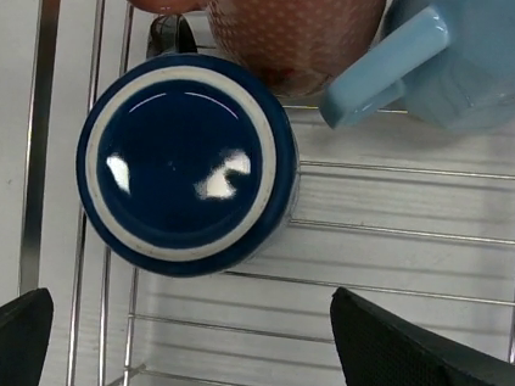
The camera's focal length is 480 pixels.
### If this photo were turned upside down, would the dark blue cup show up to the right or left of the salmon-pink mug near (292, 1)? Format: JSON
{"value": "right"}

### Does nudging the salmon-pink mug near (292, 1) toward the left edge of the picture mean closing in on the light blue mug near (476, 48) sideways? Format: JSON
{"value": "no"}

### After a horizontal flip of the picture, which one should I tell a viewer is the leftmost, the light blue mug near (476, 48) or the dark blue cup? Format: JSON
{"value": "the light blue mug"}

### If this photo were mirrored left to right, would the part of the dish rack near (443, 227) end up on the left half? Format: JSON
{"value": "yes"}

